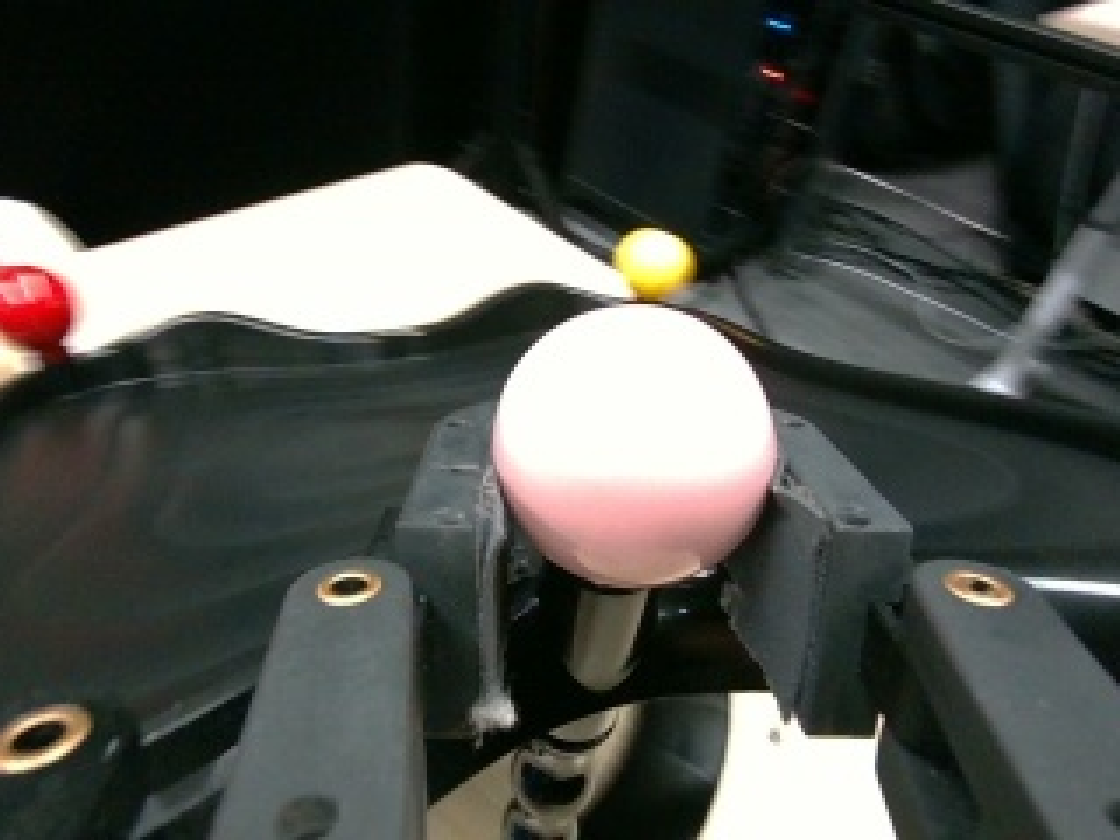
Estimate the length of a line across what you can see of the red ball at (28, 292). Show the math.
Real span: about 3.6 cm
Edge pixels: (12, 340), (37, 266)
Apparent span = sqrt((37 - 12)^2 + (340 - 266)^2) = 78 px
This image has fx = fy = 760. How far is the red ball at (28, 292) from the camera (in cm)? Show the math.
Distance from the camera = focal length * real span / apparent span = 760 * 3.6 / 78 = 35.1 cm
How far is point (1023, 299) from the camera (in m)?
1.843
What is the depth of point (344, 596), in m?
0.069
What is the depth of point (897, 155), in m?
2.034
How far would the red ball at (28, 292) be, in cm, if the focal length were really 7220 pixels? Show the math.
Distance from the camera = focal length * real span / apparent span = 7220 * 3.6 / 78 = 333.2 cm
